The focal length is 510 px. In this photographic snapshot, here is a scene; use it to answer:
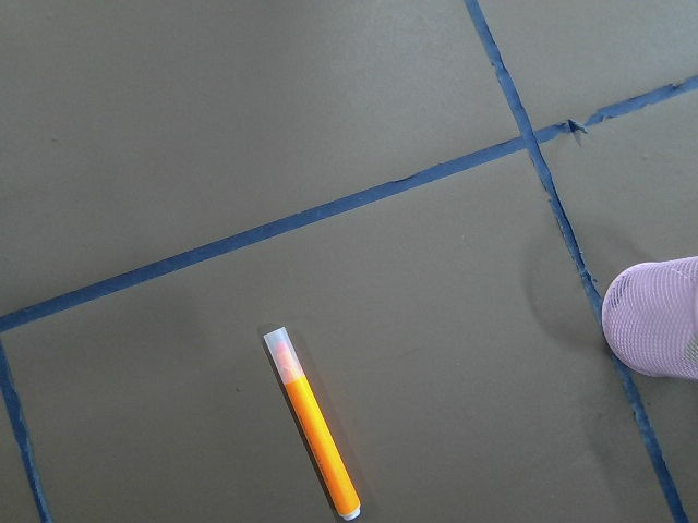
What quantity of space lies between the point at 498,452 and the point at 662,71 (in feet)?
1.036

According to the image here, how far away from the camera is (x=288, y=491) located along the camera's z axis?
1.103 feet

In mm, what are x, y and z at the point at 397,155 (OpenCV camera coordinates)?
(35, -79, 369)

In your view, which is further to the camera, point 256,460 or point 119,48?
point 119,48

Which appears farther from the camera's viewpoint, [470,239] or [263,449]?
[470,239]

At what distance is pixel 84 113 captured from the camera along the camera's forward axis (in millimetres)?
355

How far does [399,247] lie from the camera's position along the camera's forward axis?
1.184 feet

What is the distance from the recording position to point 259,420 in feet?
1.117

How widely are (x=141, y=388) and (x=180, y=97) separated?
0.204 meters

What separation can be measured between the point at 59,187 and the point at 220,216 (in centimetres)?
11.1

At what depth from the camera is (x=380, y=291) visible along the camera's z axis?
0.356 meters

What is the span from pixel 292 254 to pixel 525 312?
0.170 metres

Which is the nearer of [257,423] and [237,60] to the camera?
[257,423]

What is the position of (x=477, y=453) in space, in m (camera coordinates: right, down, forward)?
(0.087, 0.130, 0.348)

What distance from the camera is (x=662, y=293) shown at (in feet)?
1.028

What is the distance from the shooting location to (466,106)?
1.235 ft

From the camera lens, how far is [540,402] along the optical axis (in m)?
0.355

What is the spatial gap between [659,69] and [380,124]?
0.737 feet

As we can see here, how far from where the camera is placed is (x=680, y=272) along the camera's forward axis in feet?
1.025

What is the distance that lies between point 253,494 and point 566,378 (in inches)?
9.02

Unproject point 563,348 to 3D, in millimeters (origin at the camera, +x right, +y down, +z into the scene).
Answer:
(152, 60, 361)
